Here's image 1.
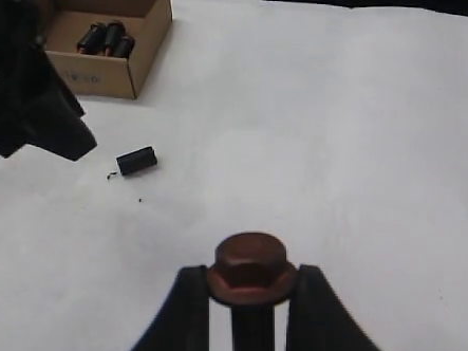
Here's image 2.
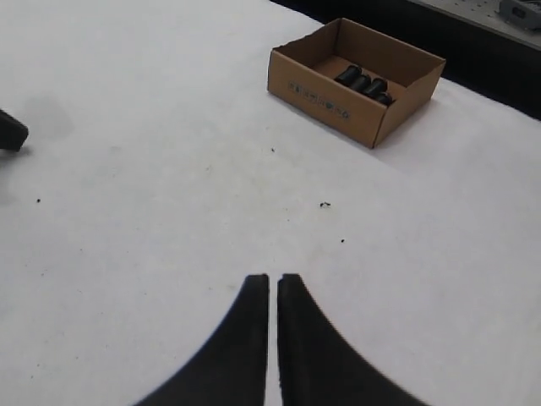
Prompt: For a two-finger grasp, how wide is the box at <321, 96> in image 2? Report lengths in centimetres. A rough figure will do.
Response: 19cm

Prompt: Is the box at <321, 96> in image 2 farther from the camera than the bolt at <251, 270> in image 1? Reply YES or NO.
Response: YES

